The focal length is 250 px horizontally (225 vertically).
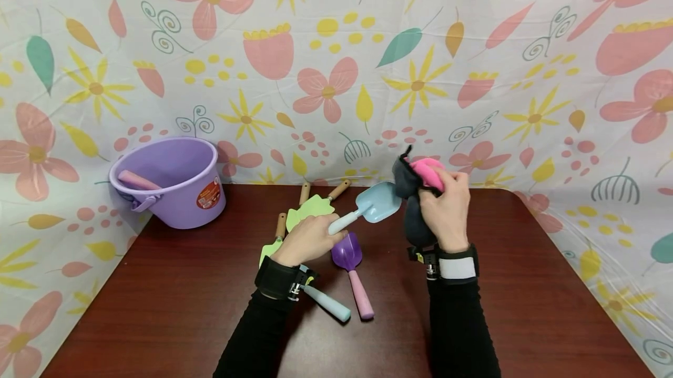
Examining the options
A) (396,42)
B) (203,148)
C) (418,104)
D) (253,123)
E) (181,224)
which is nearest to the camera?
(396,42)

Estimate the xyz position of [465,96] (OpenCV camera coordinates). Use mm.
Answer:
(263, -196, 476)

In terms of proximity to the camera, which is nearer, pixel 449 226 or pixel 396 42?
pixel 449 226

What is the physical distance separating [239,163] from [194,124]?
0.492 feet

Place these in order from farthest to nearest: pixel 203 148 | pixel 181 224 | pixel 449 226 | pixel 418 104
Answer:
pixel 203 148
pixel 181 224
pixel 418 104
pixel 449 226

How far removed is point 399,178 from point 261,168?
0.395 meters

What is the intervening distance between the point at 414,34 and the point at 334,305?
1.760ft

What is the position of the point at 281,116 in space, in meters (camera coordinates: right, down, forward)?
(-0.101, -0.175, 0.545)

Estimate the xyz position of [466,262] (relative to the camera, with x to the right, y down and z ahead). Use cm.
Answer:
(19.6, 11.6, 35.0)

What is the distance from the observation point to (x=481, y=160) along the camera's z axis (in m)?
0.636

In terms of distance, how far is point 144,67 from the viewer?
1.573 ft

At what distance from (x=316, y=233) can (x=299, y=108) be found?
0.299 metres

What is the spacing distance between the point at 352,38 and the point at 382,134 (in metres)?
0.224

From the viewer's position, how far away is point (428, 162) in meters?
0.431

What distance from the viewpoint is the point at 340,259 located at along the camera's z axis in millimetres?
549

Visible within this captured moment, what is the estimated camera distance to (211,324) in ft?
1.498

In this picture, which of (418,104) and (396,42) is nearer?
(396,42)

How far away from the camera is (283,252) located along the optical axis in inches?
15.24

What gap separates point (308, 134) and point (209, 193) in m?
0.274

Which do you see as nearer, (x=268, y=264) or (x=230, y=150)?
(x=268, y=264)

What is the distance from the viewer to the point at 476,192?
0.747 metres

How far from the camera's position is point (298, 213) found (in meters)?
0.646

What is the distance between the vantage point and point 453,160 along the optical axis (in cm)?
63.7
